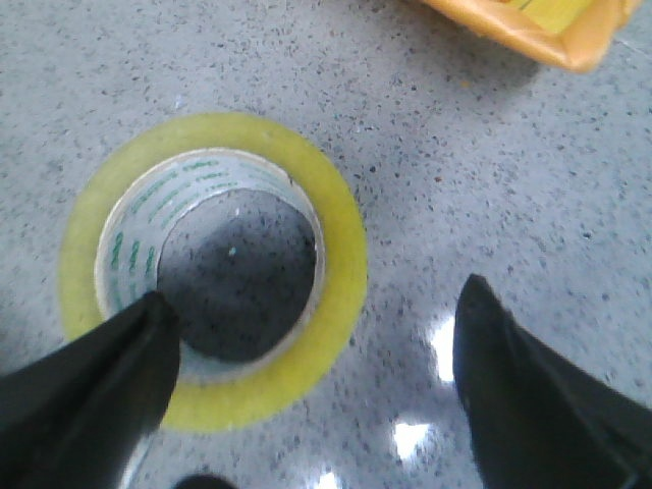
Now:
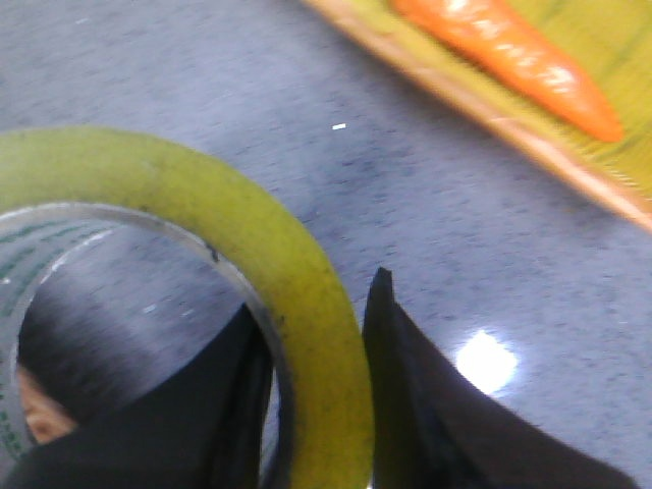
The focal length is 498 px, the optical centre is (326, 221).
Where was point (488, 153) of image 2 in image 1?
[375, 25]
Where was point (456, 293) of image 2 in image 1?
hidden
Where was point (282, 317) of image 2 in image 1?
moved
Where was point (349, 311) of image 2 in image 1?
moved
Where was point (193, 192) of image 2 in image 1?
moved
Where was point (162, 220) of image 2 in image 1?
moved
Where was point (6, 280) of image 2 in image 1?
moved
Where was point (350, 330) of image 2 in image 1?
moved
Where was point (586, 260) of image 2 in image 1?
[483, 137]
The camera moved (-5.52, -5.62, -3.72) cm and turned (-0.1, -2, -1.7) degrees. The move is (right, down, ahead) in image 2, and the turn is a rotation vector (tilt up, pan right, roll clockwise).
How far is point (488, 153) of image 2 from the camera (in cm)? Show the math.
Match in image 1: (375, 25)
Lens distortion: small
With the camera's turn undone = (375, 25) rotated by (0.1, 2, 1.7) degrees = (399, 25)
Parallax in y = 25 - 153 = -128 px
Pixels from centre = 25 - 221 = -196 px
Depth = (focal length × move down - pixels from centre × move ahead) / parallax = (498 × (-5.62) - (-196) × (-3.72)) / (-128) = (-2798.76 - 729.12) / (-128) = -3527.88 / (-128) = 27.6 cm
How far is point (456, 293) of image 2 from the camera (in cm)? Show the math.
Match in image 1: hidden, so can't triangulate
Depth by eye ≈ 26.5 cm
